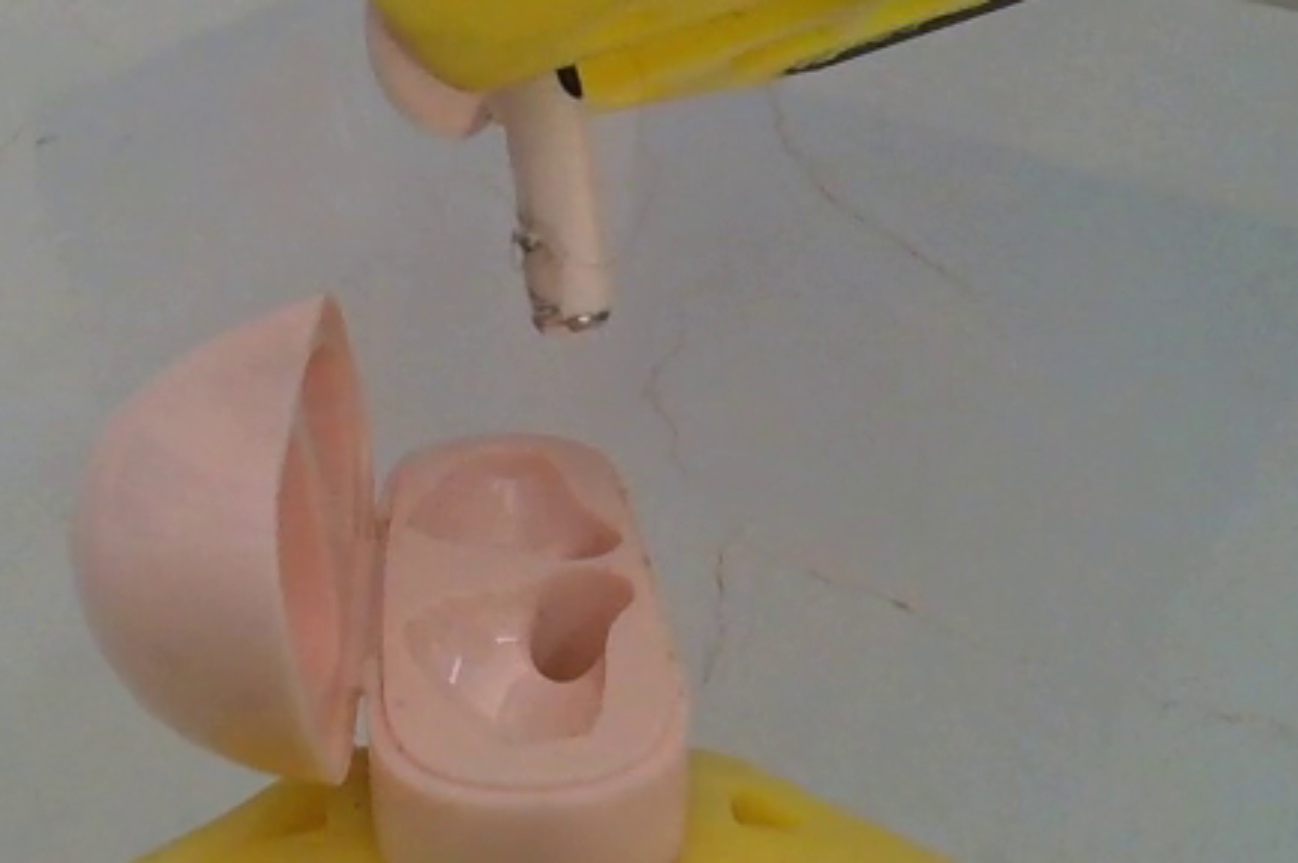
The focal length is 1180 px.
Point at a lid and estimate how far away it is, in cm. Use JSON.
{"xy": [226, 507], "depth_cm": 6.6}
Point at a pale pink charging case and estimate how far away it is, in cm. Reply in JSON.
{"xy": [253, 591], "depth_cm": 6.4}
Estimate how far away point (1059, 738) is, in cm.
20.2
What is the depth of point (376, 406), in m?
0.265
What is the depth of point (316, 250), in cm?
31.7
